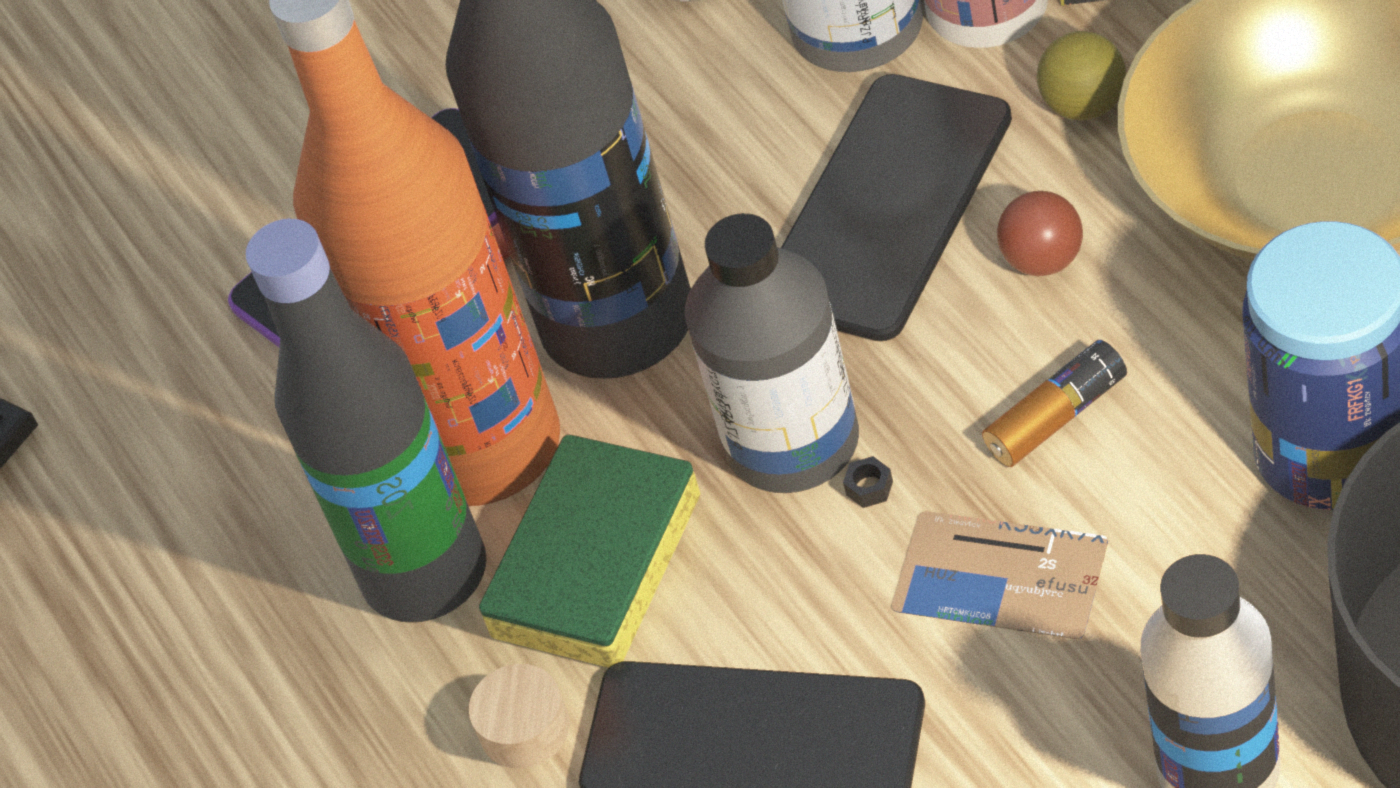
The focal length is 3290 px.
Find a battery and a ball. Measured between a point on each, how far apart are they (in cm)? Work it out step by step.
Battery: pixel (1054, 403), depth ≈ 146.6 cm
Ball: pixel (1081, 75), depth ≈ 155.6 cm
Difference across the image ≈ 15.7 cm
Depth difference = 155.6 − 146.6 = 9.0 cm
Straight-line distance = √(difference across the image² + depth difference²) = √(15.7² + 9.0²) = 18.1 cm
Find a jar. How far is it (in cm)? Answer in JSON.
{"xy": [1321, 355], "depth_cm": 134.0}
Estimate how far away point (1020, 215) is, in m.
1.510
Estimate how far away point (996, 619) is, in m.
1.425
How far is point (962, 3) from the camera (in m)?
1.606
